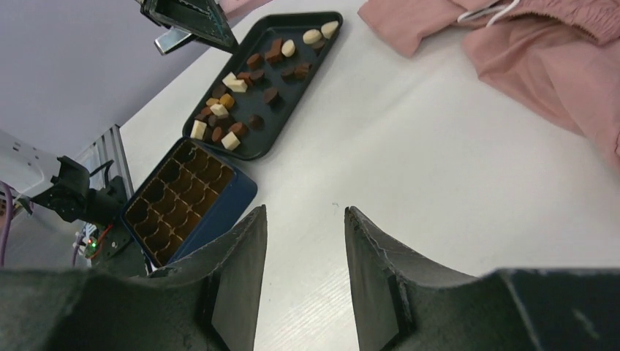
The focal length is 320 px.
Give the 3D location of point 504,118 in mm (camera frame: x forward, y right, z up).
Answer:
(388, 242, 72)

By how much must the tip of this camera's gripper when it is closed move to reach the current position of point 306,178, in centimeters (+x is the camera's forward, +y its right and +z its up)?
(32.7, -0.1, 1.4)

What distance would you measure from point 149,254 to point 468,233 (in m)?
0.435

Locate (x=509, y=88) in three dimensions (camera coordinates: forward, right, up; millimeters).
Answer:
(398, 255, 113)

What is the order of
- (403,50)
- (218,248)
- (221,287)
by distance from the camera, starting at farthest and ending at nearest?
(403,50) → (218,248) → (221,287)

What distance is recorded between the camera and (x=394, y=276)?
0.069m

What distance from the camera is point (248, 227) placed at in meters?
0.112

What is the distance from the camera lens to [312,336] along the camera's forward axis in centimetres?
36.6

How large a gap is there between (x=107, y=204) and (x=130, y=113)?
341mm

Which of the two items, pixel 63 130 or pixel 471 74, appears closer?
pixel 471 74

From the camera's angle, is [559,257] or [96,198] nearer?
[559,257]

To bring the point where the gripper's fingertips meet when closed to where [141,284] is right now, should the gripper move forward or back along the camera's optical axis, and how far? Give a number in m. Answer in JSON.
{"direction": "back", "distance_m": 0.108}

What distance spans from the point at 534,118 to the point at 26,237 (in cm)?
104.1

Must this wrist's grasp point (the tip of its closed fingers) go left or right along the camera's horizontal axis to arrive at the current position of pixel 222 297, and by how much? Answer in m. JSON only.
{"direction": "left", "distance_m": 0.017}

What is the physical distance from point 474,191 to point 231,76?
1.695 ft

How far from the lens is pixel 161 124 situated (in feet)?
2.398

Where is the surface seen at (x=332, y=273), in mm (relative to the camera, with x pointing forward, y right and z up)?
(390, 29, -120)

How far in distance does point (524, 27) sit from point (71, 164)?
734 mm

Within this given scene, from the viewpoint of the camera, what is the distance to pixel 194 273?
0.073 m

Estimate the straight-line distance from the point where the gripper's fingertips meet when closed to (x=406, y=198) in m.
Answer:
0.275

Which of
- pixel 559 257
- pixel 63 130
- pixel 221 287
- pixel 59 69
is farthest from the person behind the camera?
pixel 63 130

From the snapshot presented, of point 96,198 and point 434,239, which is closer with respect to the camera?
point 434,239

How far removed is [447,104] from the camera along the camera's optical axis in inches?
16.99

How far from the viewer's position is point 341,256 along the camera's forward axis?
39.5 centimetres

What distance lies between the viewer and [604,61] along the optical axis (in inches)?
12.85

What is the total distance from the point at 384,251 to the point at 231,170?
0.427m

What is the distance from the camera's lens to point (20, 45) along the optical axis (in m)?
0.647
